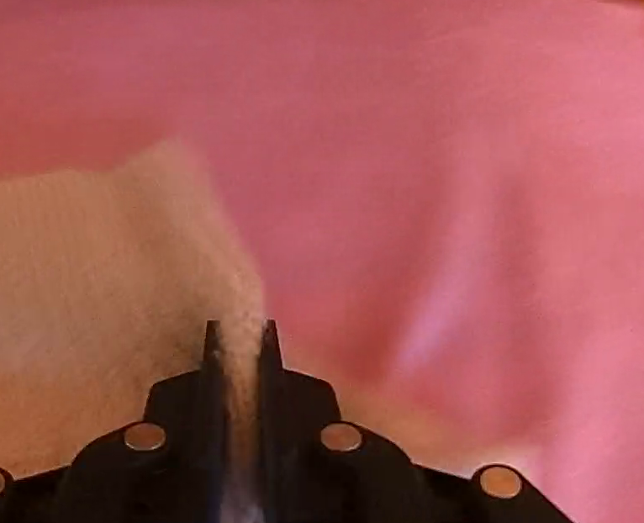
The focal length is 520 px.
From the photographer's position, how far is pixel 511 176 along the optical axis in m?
0.190

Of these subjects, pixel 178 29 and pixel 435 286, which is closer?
pixel 435 286

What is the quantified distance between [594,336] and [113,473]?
0.515 feet

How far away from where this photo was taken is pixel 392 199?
174 millimetres

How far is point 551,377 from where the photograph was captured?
0.151 meters

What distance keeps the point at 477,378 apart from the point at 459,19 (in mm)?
181

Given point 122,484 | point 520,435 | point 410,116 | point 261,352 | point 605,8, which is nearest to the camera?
point 122,484

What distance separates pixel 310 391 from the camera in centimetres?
9.3

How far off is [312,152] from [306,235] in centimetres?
3.4

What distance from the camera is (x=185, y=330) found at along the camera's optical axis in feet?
0.376

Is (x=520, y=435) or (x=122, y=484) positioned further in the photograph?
(x=520, y=435)

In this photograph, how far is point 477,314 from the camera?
15.9 cm

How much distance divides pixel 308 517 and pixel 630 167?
215mm

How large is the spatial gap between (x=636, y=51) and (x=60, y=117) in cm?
32.1

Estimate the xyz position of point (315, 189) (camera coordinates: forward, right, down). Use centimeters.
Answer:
(17.2, -0.2, -2.4)

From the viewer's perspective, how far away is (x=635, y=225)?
191 millimetres

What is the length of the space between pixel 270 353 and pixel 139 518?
0.050 meters

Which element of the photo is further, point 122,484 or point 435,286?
point 435,286

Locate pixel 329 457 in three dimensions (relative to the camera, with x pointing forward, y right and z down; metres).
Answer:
(0.074, 0.002, 0.029)

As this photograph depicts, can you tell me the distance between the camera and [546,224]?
181 mm

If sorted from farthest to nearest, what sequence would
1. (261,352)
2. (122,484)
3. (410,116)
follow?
(410,116) > (261,352) > (122,484)

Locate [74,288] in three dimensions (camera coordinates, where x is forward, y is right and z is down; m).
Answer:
(0.116, -0.059, 0.008)

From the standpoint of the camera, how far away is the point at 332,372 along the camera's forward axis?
0.460 ft
